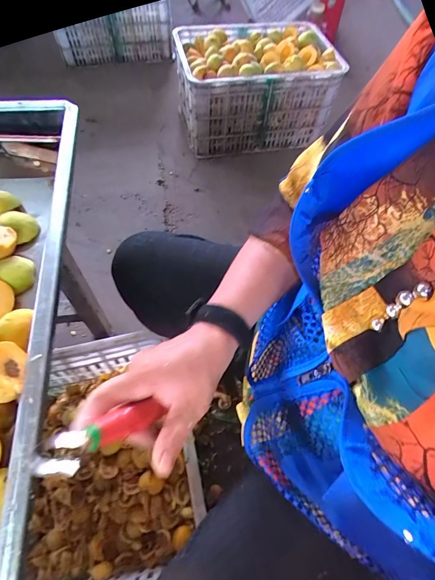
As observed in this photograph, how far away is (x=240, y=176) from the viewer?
109.1 cm

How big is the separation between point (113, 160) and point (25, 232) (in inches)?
28.40

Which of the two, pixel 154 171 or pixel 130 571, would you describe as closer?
pixel 130 571

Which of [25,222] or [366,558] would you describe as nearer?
[366,558]

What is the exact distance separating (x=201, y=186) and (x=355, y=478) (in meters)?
0.990

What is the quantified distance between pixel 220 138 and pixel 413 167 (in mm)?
973

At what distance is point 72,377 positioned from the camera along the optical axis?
0.587 metres

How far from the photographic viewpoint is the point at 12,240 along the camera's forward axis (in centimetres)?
43.0

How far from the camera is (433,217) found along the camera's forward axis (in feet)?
0.601

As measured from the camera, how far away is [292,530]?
34.3cm

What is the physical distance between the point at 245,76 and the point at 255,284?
2.791 feet

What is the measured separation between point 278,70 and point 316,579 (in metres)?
1.129

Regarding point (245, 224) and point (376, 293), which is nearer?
point (376, 293)

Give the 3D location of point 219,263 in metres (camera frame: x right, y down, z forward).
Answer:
(0.002, -0.042, 0.508)

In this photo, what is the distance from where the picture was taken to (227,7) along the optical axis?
1.480 metres

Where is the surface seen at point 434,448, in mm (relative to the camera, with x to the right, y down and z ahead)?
(113, 83, 168)

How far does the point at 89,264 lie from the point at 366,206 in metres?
0.801

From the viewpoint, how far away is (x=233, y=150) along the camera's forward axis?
43.28 inches

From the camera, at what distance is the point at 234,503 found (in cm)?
38.3

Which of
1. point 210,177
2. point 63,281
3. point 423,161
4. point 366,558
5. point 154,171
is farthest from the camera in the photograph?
point 154,171

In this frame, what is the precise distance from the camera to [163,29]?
43.61 inches

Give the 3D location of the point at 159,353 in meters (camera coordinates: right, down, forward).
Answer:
(-0.048, 0.053, 0.269)

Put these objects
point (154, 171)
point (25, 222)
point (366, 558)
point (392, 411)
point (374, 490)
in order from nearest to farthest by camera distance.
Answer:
point (374, 490)
point (392, 411)
point (366, 558)
point (25, 222)
point (154, 171)
